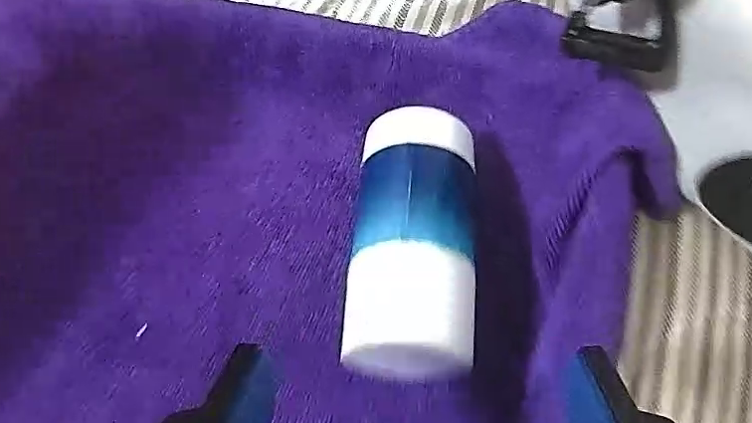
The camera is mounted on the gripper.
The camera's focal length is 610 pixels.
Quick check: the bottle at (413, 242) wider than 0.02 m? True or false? True
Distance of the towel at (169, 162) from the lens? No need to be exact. 0.22 m
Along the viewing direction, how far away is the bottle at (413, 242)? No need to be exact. 0.16 m
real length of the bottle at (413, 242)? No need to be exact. 0.08 m
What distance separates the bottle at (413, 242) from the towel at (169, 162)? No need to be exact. 0.11 m
